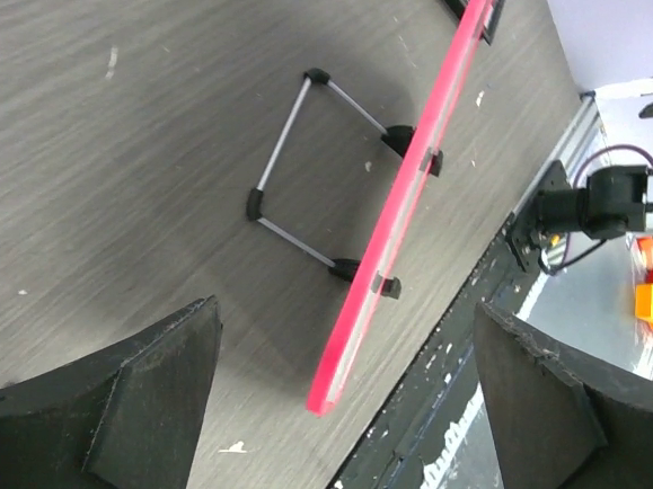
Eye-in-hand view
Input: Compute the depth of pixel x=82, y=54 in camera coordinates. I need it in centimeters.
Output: 32.3
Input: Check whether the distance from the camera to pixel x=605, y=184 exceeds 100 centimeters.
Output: No
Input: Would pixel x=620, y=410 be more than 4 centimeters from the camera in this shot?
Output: Yes
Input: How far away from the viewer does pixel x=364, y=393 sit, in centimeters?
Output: 46.4
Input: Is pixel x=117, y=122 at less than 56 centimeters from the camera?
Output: Yes
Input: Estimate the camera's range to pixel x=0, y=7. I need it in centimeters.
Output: 29.6
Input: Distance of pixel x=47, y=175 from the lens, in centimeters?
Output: 30.7
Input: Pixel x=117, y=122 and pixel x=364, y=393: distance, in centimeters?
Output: 31.5
